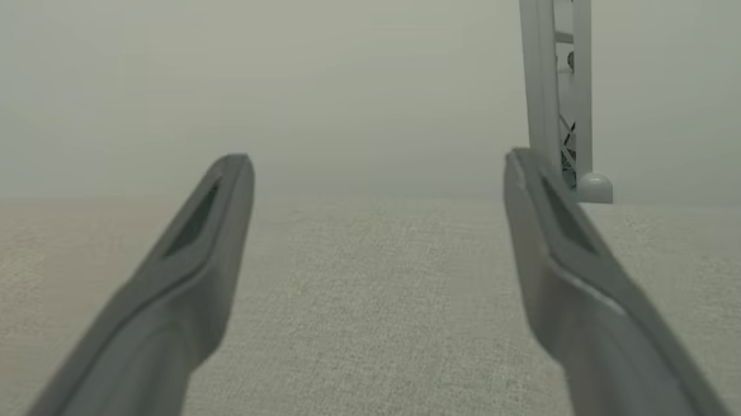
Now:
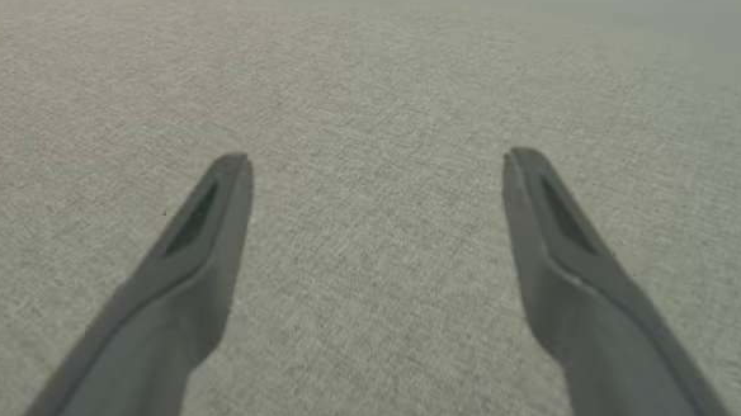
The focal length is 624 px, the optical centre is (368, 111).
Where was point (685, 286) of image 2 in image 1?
[427, 354]
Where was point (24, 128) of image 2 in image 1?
[17, 368]
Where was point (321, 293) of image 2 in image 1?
[247, 410]
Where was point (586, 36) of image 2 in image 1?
[377, 217]
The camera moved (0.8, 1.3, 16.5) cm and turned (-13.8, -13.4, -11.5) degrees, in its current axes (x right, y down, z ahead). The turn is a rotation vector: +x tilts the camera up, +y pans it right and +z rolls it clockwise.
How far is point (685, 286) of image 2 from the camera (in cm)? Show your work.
Match in image 1: (427, 354)
Lens distortion: small
Without the rotation = (427, 354) rotated by (13.8, 13.4, 11.5) degrees = (536, 221)
Parallax in x = 536 - 685 = -149 px
Pixels from centre = 536 - 368 = 168 px
Depth = (focal length * move right - pixels from centre * move ahead) / parallax = (624 * 0.8 - 168 * 16.5) / (-149) = (499.2 - 2772) / (-149) = -2272.8 / (-149) = 15.3 cm
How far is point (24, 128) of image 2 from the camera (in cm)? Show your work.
Match in image 1: (17, 368)
Lens distortion: small
Without the rotation = (17, 368) rotated by (13.8, 13.4, 11.5) degrees = (179, 140)
Parallax in x = 179 - 24 = 155 px
Pixels from centre = 179 - 368 = -189 px
Depth = (focal length * move right - pixels from centre * move ahead) / parallax = (624 * 0.8 - (-189) * 16.5) / 155 = (499.2 - (-3118.5)) / 155 = 3617.7 / 155 = 23.3 cm
